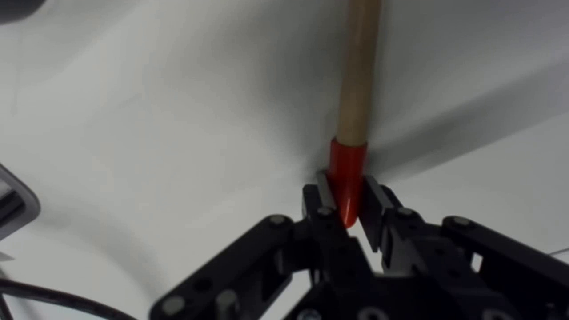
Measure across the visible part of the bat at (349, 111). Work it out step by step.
Physical size: about 1.4 cm
Opposite edges: (338, 110), (370, 114)
Apparent size = sqrt((370 - 338)^2 + (114 - 110)^2) = 32 px
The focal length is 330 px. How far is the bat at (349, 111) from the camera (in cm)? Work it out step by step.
Distance from the camera = focal length * physical size / apparent size = 330 * 1.4 / 32 = 14.4 cm
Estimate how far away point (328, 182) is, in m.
0.162
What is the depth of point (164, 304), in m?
0.081
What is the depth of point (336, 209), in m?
0.133
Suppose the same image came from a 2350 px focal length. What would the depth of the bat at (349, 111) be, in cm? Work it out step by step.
Distance from the camera = focal length * physical size / apparent size = 2350 * 1.4 / 32 = 102.8 cm
